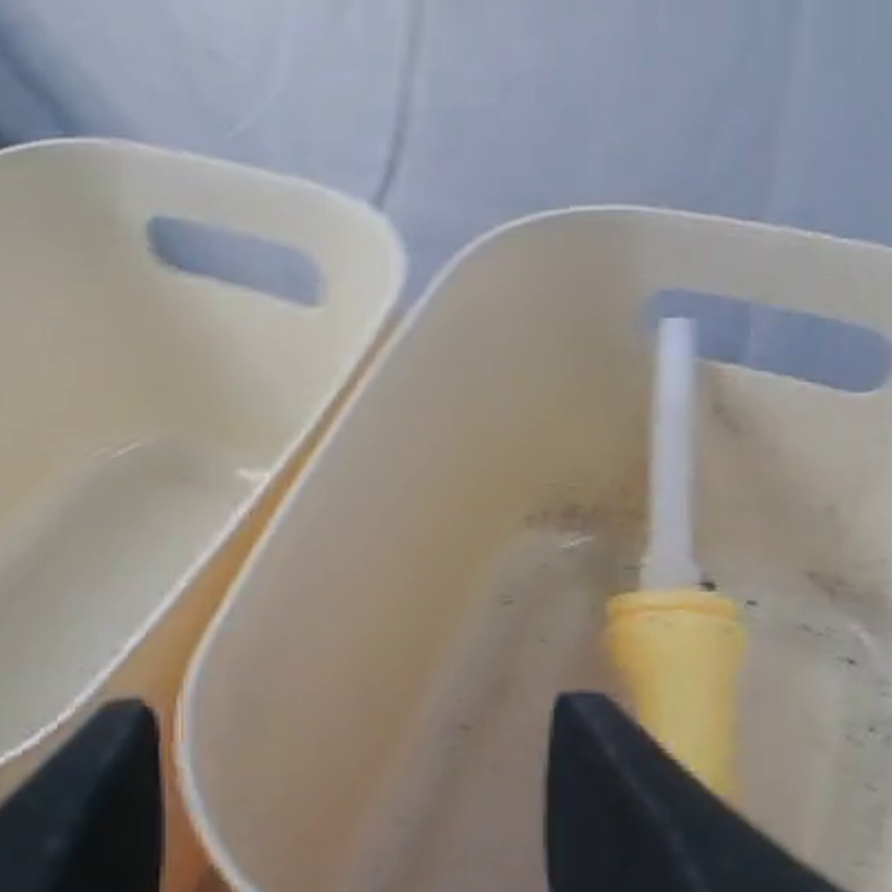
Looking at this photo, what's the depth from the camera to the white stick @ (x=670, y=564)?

32 centimeters

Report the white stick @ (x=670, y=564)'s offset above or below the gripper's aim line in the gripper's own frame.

6 centimeters down

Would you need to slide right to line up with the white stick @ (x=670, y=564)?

yes

